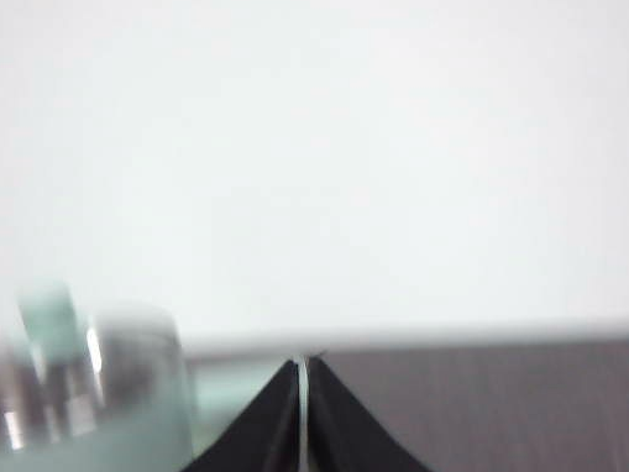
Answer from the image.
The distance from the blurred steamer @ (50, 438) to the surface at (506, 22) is 25 in.
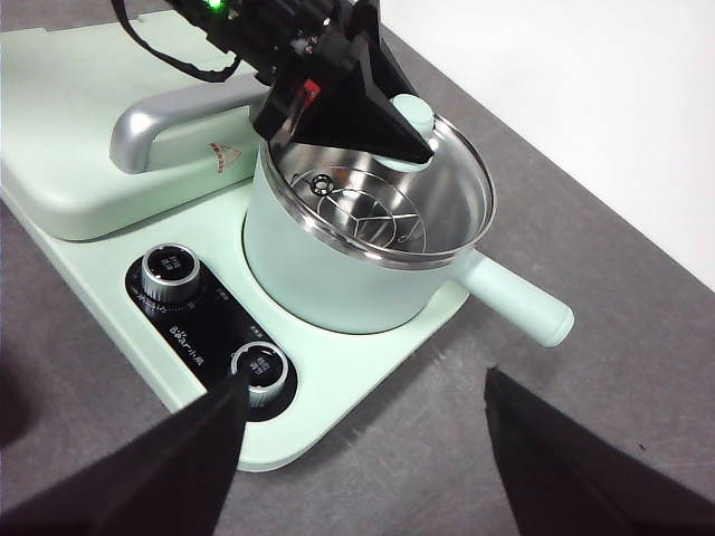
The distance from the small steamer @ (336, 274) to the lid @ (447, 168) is 5 in.
